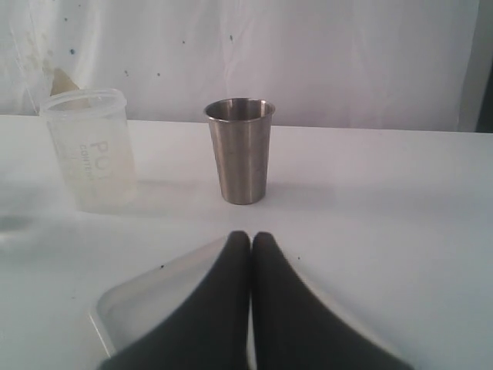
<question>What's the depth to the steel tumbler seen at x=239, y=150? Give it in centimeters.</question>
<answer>45.4 centimeters, roughly.</answer>
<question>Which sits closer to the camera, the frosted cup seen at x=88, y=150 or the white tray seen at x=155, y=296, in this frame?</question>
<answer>The white tray, it seems.</answer>
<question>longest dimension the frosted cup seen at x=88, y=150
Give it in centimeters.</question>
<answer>Roughly 16.3 centimeters at its longest.</answer>
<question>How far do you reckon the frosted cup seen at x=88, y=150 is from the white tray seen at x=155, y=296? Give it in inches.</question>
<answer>Roughly 7.9 inches.</answer>
